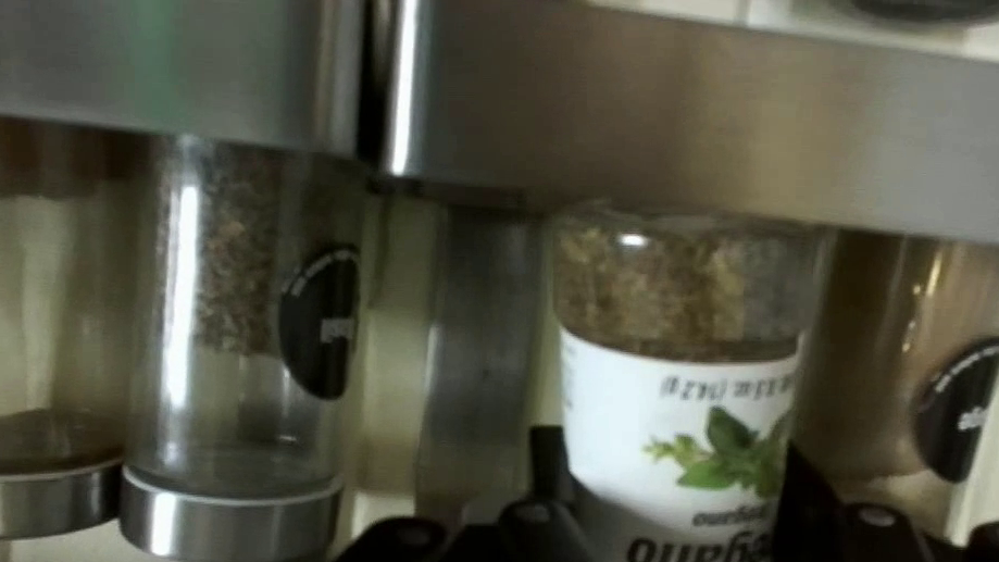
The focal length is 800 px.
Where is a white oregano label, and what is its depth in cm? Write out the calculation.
Location: (663, 421)
Edges: (581, 485), (776, 505)
Span in pixels = √((776 − 581)² + (505 − 485)²) = 196 px
Actual span ≈ 3.3 cm
Distance from the camera = focal length × actual span ÷ span in pixels = 800 × 3.3 ÷ 196 = 13.5 cm
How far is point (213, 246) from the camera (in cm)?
14.5
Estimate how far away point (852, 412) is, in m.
0.164
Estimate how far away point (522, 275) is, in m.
0.191
